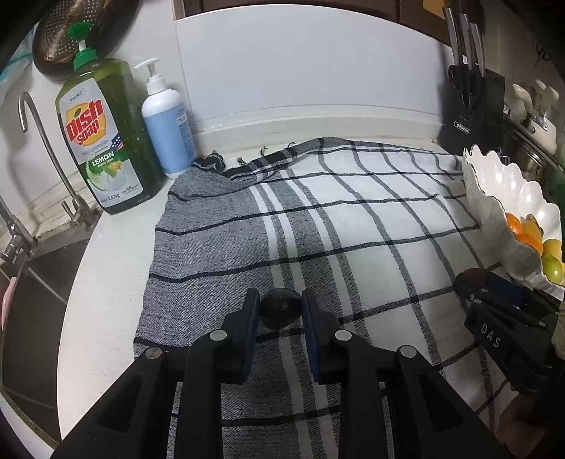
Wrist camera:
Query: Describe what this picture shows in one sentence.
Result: A black gripper holds a small dark round object over a grey and white striped cloth on a kitchen counter, with a sink and two pump bottles on the left and a white bowl of fruit and a knife block on the right.
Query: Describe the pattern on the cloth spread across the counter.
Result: The cloth has a grey and white pattern with dark lines and stripes crossing each other.
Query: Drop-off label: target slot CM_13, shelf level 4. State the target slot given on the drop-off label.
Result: The target slot is CM_13.
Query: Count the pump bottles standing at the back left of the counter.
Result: Two pump bottles.
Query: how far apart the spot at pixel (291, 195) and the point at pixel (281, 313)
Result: That's roughly 6.3 inches.
